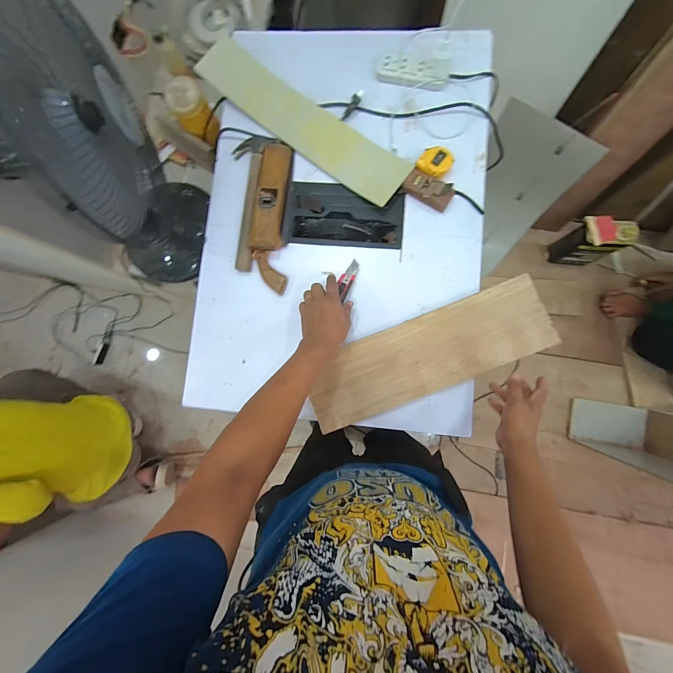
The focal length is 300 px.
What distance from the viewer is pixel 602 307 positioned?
1334 mm

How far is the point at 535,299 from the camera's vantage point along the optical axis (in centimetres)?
59.8

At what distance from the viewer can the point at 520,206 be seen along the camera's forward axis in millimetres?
1218

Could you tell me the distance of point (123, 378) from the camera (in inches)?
61.53

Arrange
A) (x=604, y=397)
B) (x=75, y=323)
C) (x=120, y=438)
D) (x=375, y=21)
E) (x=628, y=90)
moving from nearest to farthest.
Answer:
(x=628, y=90) < (x=375, y=21) < (x=120, y=438) < (x=604, y=397) < (x=75, y=323)

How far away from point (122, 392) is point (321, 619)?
1738 mm

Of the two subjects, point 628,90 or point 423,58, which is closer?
point 423,58

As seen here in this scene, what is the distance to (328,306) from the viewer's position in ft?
1.84

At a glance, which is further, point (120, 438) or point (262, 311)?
point (120, 438)

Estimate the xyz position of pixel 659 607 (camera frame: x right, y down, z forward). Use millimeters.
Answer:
(1351, 1131, 1267)

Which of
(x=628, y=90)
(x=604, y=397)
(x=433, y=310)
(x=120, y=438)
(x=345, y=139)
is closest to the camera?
(x=433, y=310)

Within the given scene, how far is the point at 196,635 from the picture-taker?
0.19 m

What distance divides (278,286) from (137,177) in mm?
383

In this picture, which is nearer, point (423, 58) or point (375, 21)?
point (423, 58)

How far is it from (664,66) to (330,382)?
112.7cm

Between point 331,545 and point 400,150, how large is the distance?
731mm

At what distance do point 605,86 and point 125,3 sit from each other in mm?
1405

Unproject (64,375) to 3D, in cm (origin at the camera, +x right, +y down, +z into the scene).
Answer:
(-141.0, 20.4, 157.1)

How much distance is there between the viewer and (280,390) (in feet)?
1.39

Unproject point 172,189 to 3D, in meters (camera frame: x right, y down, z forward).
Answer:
(-0.454, -0.405, 0.838)

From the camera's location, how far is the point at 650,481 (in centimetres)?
128.1

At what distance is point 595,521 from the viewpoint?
1351mm

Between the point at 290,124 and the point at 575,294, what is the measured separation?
4.154ft
